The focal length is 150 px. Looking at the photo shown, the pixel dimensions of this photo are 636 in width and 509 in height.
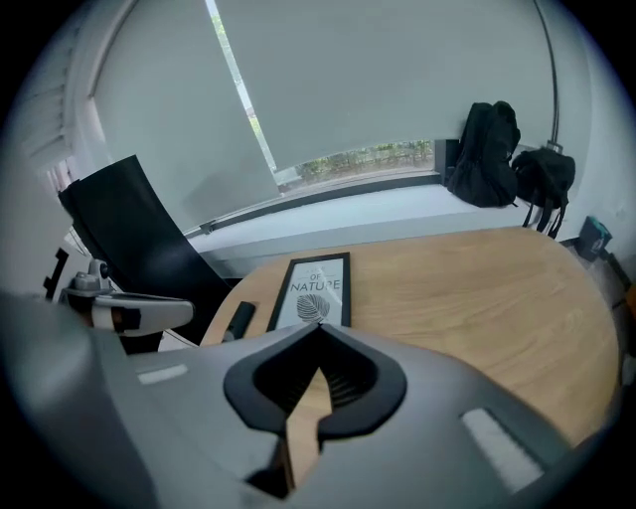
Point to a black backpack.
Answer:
(488,153)

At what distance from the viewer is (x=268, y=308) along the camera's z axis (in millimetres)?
307

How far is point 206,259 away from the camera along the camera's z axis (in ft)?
2.91

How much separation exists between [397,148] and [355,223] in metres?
0.47

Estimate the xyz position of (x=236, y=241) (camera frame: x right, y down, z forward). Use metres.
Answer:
(-0.474, -0.061, 0.788)

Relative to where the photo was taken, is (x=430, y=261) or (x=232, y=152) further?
(x=232, y=152)

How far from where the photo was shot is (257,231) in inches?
30.91

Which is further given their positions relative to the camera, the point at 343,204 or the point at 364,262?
the point at 343,204

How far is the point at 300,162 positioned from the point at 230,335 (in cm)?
75.1

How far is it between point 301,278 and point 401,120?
743mm

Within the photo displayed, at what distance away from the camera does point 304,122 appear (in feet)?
1.81

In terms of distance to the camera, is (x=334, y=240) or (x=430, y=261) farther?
(x=334, y=240)

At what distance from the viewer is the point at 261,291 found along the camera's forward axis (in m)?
0.35

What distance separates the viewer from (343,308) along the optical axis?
25.3cm

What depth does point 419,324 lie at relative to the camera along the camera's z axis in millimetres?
196

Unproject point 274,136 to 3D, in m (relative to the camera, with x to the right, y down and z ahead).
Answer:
(-0.217, -0.556, 0.607)

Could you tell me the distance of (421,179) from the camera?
66.2cm

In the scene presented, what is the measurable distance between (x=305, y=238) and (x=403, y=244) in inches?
16.30
